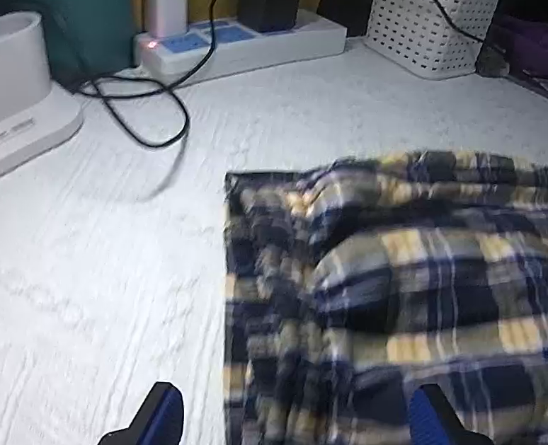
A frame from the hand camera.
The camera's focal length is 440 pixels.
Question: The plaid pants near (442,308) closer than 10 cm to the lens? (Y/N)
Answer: N

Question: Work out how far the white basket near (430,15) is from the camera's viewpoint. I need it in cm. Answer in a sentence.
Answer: It's 34.9 cm away.

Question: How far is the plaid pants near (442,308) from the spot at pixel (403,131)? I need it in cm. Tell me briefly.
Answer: About 19.4 cm, straight-line.

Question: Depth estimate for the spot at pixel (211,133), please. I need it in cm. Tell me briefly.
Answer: Somewhere near 28.2 cm.

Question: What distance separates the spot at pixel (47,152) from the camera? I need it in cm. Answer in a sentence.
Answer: It's 25.3 cm away.

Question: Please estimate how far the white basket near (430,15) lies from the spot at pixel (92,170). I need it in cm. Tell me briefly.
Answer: Estimated: 31.3 cm.

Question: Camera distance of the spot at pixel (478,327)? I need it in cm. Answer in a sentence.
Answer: It's 15.1 cm away.

